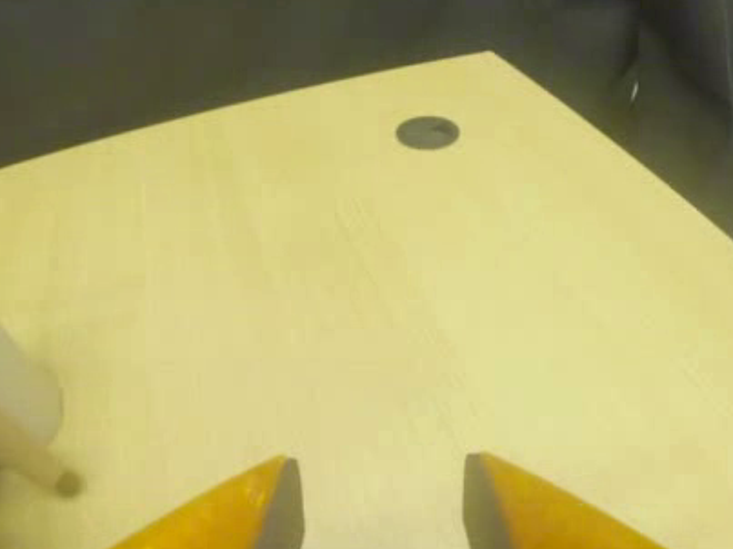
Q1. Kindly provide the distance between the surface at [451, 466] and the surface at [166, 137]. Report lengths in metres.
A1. Around 0.447 metres, point to point.

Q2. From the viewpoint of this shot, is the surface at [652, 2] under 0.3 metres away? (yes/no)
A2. no

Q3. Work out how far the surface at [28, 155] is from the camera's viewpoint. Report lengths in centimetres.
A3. Looks like 58.3 centimetres.

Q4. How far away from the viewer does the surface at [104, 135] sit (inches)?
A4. It's 23.6 inches away.

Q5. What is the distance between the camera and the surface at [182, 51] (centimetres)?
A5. 56.1 centimetres or so.

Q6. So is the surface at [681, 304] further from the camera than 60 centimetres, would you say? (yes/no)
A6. no

